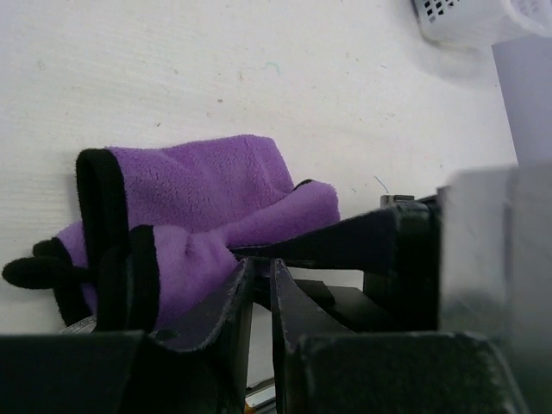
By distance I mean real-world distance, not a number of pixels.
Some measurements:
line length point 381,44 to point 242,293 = 0.363 m
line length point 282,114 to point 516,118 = 0.619 m
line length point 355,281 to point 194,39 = 0.219 m
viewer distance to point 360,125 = 0.326 m
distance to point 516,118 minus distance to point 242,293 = 0.538 m
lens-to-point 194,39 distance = 0.228 m
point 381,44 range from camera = 0.381 m
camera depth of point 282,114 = 0.264 m
